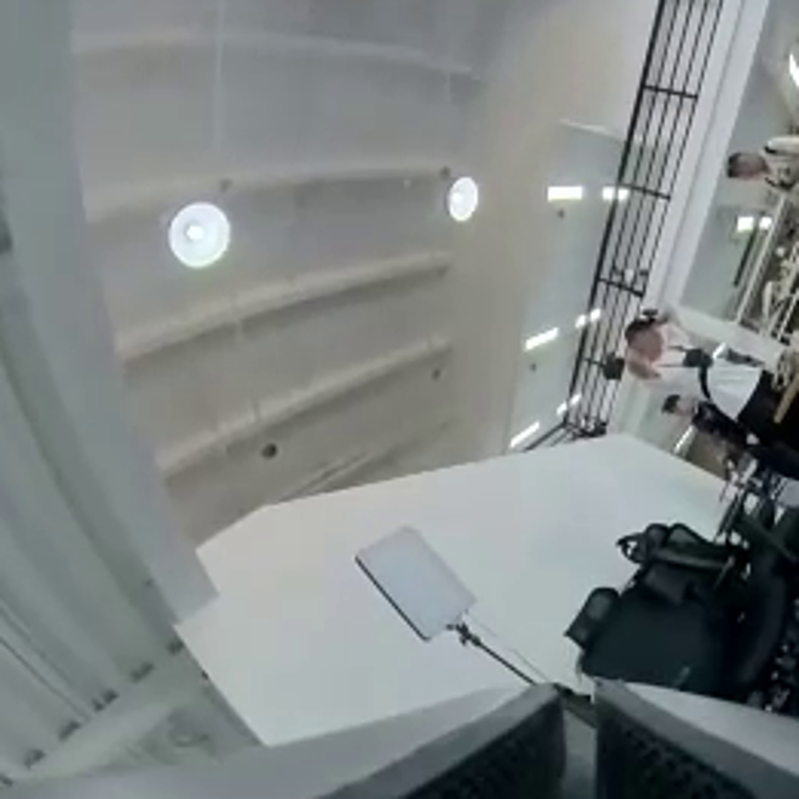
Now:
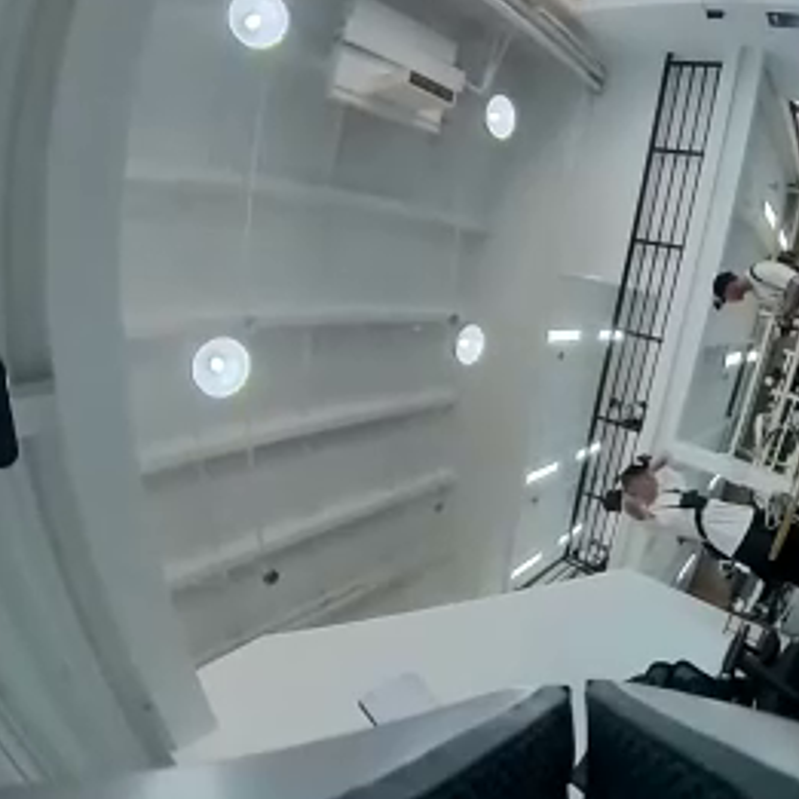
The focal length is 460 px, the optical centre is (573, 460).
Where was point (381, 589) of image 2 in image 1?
[380, 457]
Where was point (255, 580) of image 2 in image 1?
[253, 454]
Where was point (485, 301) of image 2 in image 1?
[479, 154]
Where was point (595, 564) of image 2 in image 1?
[594, 431]
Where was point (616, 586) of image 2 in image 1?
[616, 454]
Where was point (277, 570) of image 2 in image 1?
[274, 444]
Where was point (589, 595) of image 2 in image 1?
[587, 458]
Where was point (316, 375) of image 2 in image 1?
[302, 239]
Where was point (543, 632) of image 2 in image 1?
[541, 492]
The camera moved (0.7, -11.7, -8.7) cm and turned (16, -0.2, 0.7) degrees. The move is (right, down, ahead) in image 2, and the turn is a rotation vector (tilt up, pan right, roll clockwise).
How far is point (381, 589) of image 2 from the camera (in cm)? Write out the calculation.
Match in image 1: (380, 457)
Lens distortion: too large to triangulate
Estimated depth ≈ 791.3 cm
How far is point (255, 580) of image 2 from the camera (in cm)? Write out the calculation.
Match in image 1: (253, 454)
Lens distortion: too large to triangulate
Estimated depth ≈ 586.1 cm
